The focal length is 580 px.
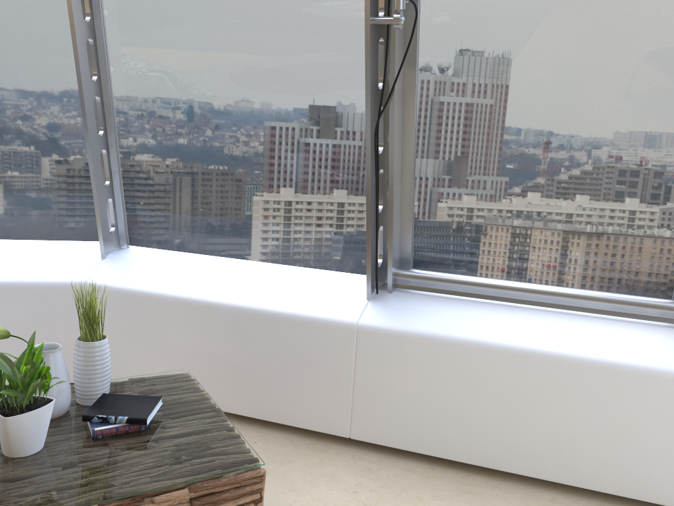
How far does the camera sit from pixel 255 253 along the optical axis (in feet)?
11.1

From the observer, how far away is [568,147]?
2611 millimetres

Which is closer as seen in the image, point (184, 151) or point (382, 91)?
point (382, 91)

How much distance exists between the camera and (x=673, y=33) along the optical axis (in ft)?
7.57

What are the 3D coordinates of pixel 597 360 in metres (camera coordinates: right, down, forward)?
(1.08, 0.44, 2.43)

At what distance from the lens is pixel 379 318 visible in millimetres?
2751

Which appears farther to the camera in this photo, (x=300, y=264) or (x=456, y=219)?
(x=300, y=264)

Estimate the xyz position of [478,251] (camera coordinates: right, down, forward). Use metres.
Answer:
(0.72, -0.01, 2.95)

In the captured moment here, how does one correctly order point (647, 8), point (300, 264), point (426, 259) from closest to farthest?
1. point (647, 8)
2. point (426, 259)
3. point (300, 264)

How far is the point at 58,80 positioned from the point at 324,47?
1518 mm

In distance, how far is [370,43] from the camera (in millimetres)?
2387

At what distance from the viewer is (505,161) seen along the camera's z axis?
2.72 metres

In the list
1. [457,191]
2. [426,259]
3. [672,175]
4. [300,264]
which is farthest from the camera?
[300,264]

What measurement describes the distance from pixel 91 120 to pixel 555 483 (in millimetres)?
2916

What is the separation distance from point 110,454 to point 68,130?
2.13 meters

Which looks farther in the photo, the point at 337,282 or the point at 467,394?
the point at 337,282

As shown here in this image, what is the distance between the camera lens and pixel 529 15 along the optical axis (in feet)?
8.00

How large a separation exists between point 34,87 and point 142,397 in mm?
1996

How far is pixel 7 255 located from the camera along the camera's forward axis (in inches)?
130

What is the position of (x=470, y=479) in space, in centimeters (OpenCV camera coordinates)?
(60, 102, 262)

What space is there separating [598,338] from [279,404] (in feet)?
5.00

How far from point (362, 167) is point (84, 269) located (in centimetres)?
167

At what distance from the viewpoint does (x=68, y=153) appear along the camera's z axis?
3375 millimetres
